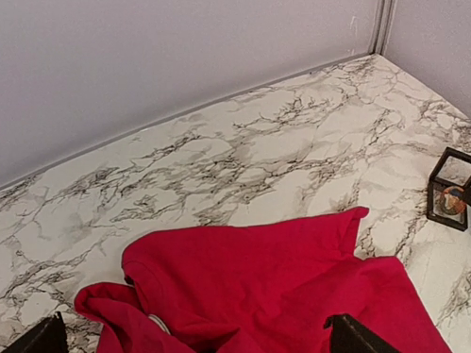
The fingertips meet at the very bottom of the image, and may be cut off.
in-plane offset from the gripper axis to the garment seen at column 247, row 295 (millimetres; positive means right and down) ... (58, 173)
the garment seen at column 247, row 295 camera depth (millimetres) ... 329
